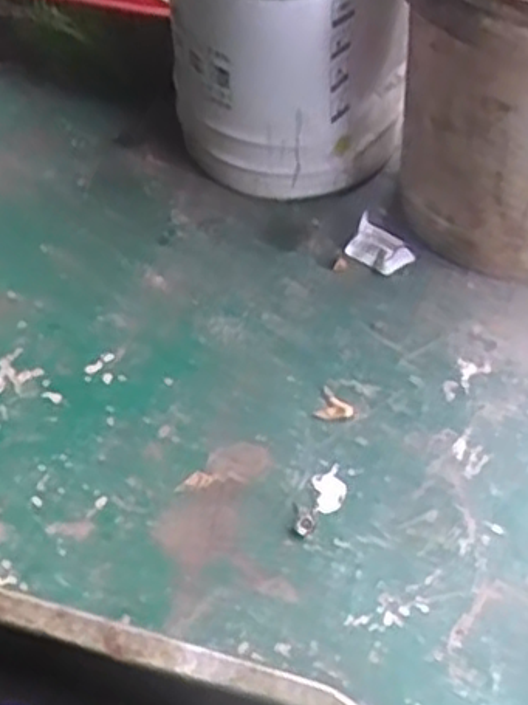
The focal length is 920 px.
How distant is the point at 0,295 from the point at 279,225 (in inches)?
11.81

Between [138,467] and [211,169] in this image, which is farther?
[211,169]

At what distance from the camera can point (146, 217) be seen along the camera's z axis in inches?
38.70

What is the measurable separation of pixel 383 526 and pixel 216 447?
160 mm

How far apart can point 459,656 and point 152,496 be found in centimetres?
28.0

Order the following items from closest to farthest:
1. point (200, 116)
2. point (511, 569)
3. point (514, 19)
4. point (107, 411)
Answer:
point (514, 19) → point (511, 569) → point (107, 411) → point (200, 116)

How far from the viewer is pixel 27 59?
113.4cm

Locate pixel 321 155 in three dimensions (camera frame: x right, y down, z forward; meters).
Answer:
(0.058, -0.200, 0.931)

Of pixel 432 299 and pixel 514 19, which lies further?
pixel 432 299

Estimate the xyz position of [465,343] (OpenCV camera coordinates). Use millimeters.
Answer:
(193, -9, 889)

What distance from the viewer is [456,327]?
89.6 centimetres

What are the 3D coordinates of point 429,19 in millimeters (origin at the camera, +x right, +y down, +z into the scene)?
(137, -275, 752)

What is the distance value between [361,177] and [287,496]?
0.392 m

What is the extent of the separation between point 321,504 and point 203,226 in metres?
0.345

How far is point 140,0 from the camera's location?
101.8 centimetres

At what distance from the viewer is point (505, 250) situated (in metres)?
0.898

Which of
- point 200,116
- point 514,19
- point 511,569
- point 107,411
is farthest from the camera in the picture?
point 200,116

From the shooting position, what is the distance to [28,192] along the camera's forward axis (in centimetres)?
101.2

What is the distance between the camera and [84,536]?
775 mm

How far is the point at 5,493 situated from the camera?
2.624 feet

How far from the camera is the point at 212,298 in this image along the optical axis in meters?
0.919

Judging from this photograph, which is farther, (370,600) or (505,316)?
(505,316)

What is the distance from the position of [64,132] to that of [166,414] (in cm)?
42.0
